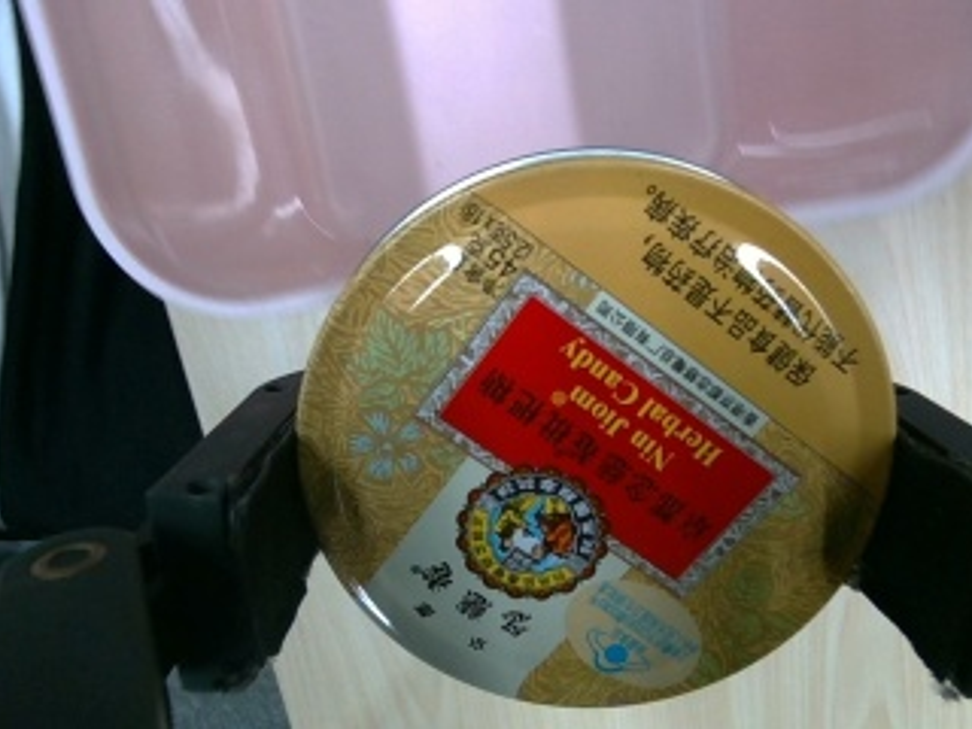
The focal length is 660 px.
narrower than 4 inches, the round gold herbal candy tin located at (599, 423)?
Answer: Yes
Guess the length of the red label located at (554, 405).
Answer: Roughly 1.2 inches
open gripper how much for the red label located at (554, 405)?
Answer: Roughly 0.5 inches
